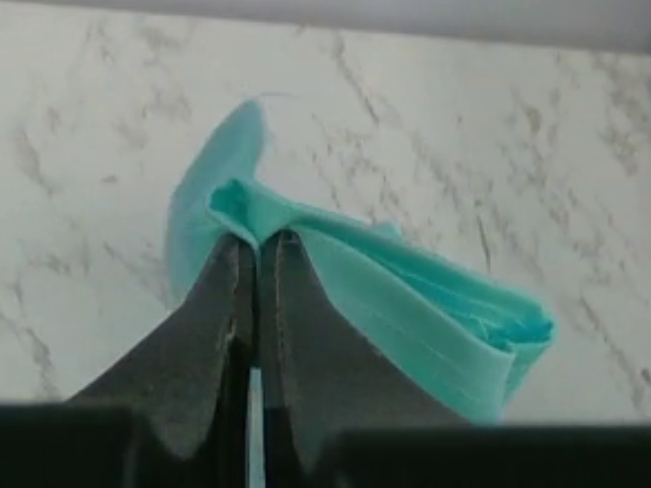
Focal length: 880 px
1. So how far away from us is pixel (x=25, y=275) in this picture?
Approx. 60.8 centimeters.
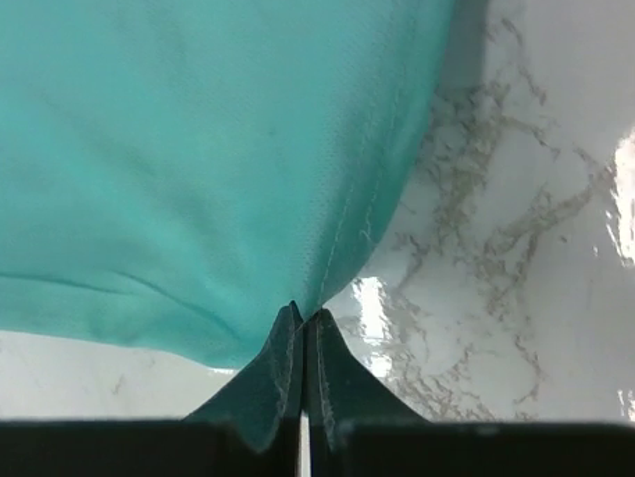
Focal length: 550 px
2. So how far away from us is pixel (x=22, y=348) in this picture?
Approx. 27.6 centimeters.
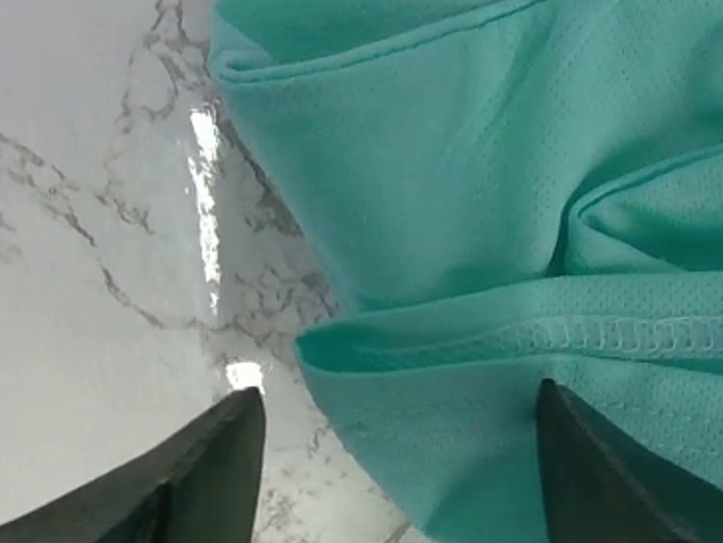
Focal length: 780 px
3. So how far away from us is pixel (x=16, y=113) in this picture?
Approx. 15.2 centimeters.
